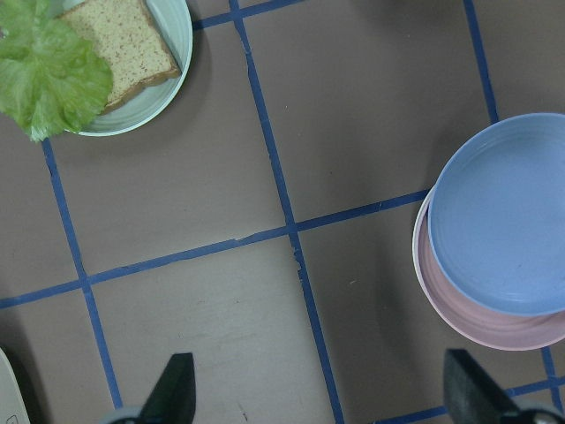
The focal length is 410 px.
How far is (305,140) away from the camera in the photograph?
0.451 meters

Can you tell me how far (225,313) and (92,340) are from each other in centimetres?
15.7

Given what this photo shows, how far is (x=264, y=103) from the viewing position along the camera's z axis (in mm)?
450

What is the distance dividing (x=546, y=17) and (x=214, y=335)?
0.504 m

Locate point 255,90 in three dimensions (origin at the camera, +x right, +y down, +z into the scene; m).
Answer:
(-0.032, -0.135, 0.450)

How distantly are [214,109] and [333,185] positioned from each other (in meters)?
0.155

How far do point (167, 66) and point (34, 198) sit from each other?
0.700ft

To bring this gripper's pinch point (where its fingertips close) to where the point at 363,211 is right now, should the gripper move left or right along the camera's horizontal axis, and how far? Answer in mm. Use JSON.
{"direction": "right", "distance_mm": 74}

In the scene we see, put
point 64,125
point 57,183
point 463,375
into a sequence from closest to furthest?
point 463,375, point 64,125, point 57,183

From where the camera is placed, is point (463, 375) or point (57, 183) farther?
point (57, 183)

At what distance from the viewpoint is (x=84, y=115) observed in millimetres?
426

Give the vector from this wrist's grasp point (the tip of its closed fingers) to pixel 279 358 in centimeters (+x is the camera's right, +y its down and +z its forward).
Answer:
(-1.9, 10.6, 30.2)

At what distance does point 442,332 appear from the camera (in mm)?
459

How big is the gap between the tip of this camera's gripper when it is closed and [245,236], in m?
0.305

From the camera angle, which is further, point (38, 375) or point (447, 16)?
point (38, 375)

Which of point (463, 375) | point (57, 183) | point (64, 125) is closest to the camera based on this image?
point (463, 375)

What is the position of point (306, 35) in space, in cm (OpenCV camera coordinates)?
(2.4, -19.4, 44.6)

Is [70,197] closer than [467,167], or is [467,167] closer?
[467,167]

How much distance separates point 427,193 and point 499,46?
17.5cm

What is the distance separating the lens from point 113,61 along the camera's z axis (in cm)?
42.7

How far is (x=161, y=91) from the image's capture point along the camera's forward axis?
44.4 centimetres

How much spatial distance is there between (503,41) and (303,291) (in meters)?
0.350

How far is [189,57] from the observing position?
0.423 metres

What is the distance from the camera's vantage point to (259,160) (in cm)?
45.4

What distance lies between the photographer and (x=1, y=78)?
40.8 centimetres

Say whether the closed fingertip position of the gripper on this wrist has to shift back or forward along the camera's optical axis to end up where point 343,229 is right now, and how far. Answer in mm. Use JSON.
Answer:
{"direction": "forward", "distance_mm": 295}

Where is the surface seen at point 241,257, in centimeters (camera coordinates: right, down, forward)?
(-4.9, 4.9, 45.9)
